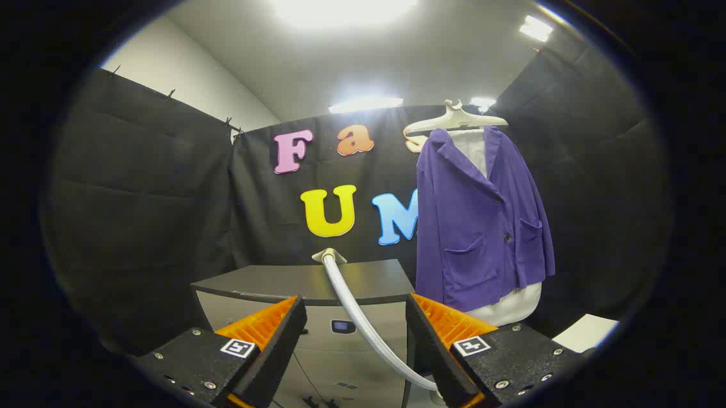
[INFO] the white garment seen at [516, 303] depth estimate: 420 mm
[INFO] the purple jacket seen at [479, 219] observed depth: 518 mm
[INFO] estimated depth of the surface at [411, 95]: 2932 mm
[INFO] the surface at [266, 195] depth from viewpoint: 1162 mm
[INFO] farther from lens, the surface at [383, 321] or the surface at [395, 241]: the surface at [395, 241]
